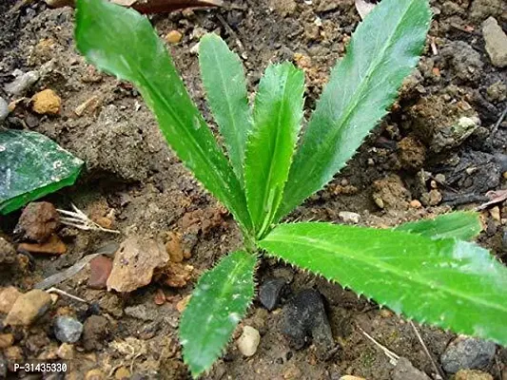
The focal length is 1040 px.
Q1. How long do you think the brown rock located at [136, 264] is? In m, please. Answer in a sentence.
A1. At full length, the brown rock located at [136, 264] measures close to 0.029 meters.

Q2. Does the clod of dirt located at [443, 122] fit in 0.08 meters of space side to side?
A2. yes

Q3. Can you estimate how wide the pebble located at [307, 322] actually is? In m, please. Answer in a sentence.
A3. The real width of the pebble located at [307, 322] is roughly 0.020 meters.

Q4. which one is more distant the clod of dirt located at [443, 122] or the pebble located at [307, 322]
Answer in a sentence.
A4. Between the clod of dirt located at [443, 122] and the pebble located at [307, 322], the more distant from the lens is the clod of dirt.

Q5. How wide is the light colored stone located at [248, 341], so I know how far to open the claw? In m, please. Answer in a sentence.
A5. A gripper closing on the light colored stone located at [248, 341] needs an opening of about 0.009 meters.

Q6. distance camera the green leaf located at [273, 141]
In m, please. Answer in a sentence.
A6. Measured from the camera, the green leaf located at [273, 141] is 0.453 meters away.

